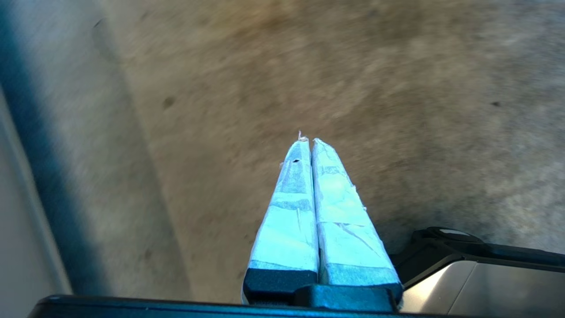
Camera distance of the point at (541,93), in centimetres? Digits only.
58.3

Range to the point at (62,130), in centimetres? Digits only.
58.6

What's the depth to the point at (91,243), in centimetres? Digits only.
61.0

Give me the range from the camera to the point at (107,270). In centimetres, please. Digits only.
61.6

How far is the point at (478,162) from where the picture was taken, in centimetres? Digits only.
59.7

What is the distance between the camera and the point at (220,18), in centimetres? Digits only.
56.4

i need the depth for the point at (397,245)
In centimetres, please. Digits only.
61.4

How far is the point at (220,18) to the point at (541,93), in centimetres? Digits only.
67.0

